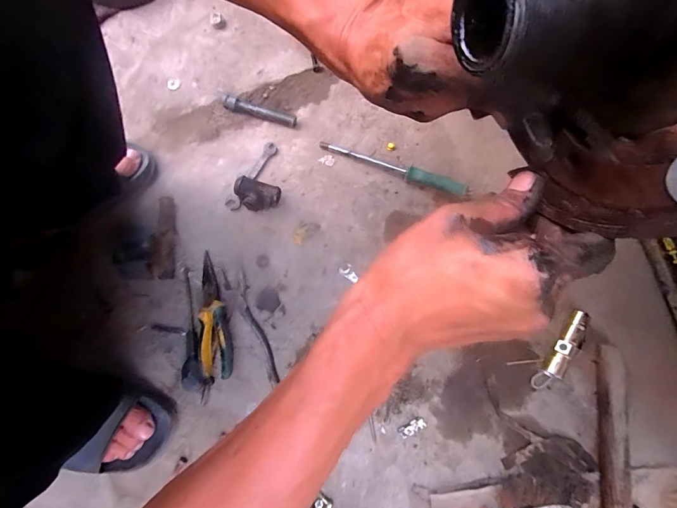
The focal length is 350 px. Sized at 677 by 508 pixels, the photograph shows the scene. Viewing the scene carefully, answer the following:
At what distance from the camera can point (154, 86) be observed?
0.632m

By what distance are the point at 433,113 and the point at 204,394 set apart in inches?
18.43

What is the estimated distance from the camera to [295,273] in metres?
0.551

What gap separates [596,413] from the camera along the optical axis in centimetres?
49.4

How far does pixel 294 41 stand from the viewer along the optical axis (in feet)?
2.105

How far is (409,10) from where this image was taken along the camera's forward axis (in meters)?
0.199

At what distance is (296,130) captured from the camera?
613mm

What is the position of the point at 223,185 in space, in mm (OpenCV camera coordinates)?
(-189, -113, 585)

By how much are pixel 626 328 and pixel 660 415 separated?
4.65 inches

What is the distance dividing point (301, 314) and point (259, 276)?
8.9 centimetres

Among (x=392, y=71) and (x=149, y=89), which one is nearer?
(x=392, y=71)

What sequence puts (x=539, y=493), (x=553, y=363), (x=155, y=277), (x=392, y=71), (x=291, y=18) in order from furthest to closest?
(x=155, y=277) → (x=553, y=363) → (x=539, y=493) → (x=291, y=18) → (x=392, y=71)

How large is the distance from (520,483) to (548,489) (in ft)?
0.101

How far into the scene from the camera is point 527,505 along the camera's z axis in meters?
0.447

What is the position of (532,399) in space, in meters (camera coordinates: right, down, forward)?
(0.275, 0.206, 0.501)

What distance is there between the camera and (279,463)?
182mm

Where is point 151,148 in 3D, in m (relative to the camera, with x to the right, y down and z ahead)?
(-0.319, -0.180, 0.605)

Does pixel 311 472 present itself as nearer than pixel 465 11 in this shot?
No

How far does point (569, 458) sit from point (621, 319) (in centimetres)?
21.3

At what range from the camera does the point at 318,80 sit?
643 millimetres

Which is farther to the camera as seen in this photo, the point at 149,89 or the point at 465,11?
the point at 149,89

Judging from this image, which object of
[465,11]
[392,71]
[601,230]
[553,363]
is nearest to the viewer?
[465,11]

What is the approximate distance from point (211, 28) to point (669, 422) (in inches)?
37.52
